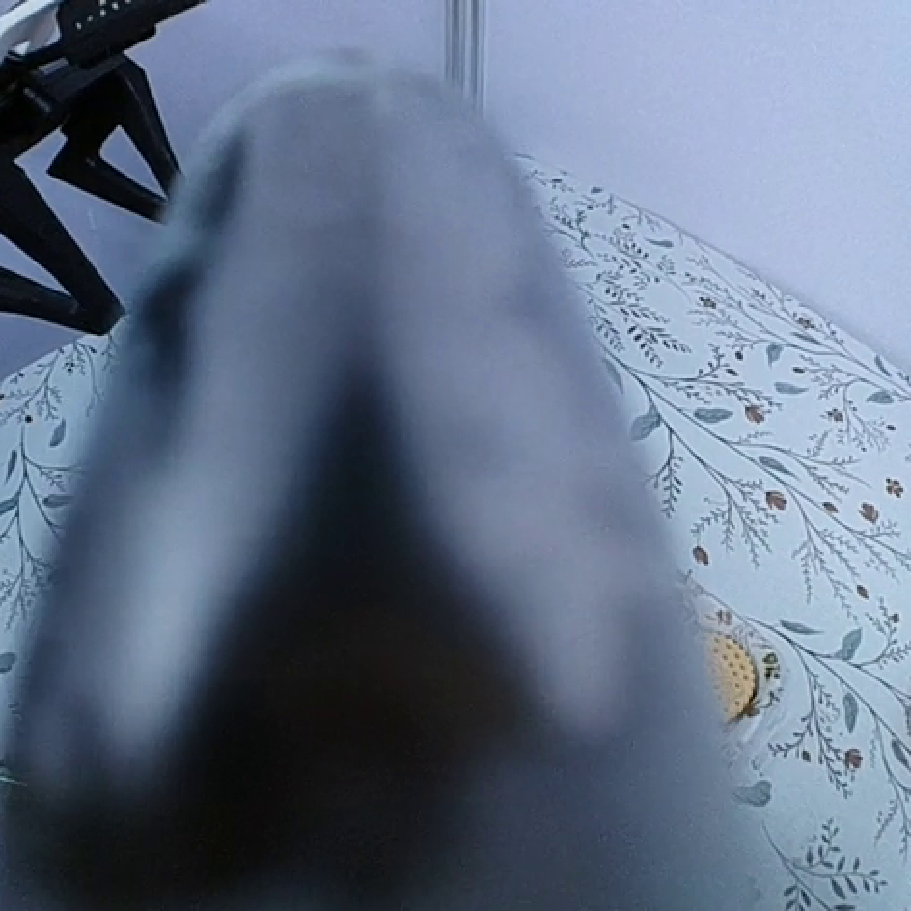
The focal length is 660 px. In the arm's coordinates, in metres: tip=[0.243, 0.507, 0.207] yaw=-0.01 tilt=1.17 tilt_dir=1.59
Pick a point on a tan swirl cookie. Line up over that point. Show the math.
Tan swirl cookie: pixel (734, 666)
Going straight down, the gripper lands at: (397, 890)
Offset right in the picture ~ 0.169 m
Offset up in the picture ~ 0.084 m
Picture right, in the arm's axes = (cos(yaw), sin(yaw)) = (cos(-0.01), sin(-0.01)) = (1.000, -0.010)
Picture up, in the arm's axes = (-sin(yaw), cos(yaw)) = (0.010, 1.000)
Move = offset right * picture right + offset up * picture up = 0.169 * (1.000, -0.010) + 0.084 * (0.010, 1.000) = (0.170, 0.082) m
New position = tip + move = (0.243, 0.507) + (0.170, 0.082) = (0.413, 0.589) m
Length of the move = sqrt(0.170**2 + 0.082**2) = 0.189 m
Lined up before moving (within 0.02 m)? 0.189 >= 0.02, so no
